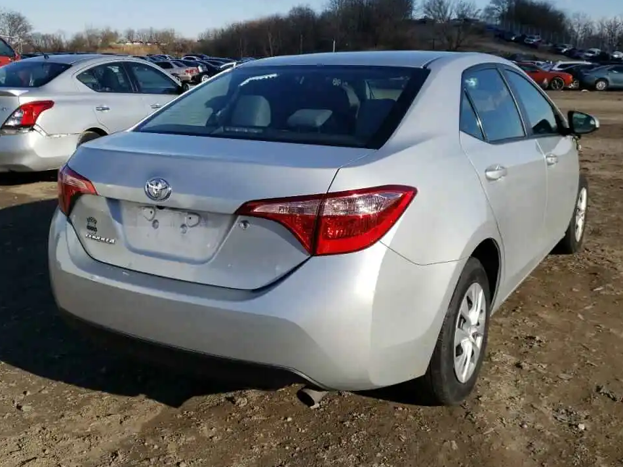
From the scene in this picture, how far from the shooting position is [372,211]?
7.89 ft

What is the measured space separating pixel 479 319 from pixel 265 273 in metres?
1.23

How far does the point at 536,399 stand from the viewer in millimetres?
3216

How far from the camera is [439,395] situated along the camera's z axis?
2.92m

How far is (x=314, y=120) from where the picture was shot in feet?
9.83

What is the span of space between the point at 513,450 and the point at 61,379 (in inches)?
84.6

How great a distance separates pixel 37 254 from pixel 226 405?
276 centimetres

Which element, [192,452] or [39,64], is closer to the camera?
[192,452]

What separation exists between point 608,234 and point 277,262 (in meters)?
4.76

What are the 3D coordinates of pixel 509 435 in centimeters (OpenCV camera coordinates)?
(85, 87, 290)

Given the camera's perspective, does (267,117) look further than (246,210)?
Yes

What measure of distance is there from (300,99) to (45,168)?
5.24 meters

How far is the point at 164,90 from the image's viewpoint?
8988mm

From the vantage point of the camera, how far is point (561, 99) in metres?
29.0

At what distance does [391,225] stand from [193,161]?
785 millimetres

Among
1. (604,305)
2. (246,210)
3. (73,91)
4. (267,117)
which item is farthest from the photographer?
(73,91)

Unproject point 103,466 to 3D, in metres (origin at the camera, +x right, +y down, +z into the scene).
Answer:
(-0.82, 0.92, 2.68)

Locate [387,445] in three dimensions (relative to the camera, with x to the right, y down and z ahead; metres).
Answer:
(0.32, 0.88, 2.83)

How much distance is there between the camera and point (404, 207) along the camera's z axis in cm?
249

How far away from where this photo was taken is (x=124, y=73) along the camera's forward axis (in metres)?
8.63

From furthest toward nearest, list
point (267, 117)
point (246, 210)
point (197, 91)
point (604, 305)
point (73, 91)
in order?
point (73, 91)
point (604, 305)
point (197, 91)
point (267, 117)
point (246, 210)

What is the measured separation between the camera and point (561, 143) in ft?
14.8

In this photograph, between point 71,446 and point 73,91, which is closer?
point 71,446
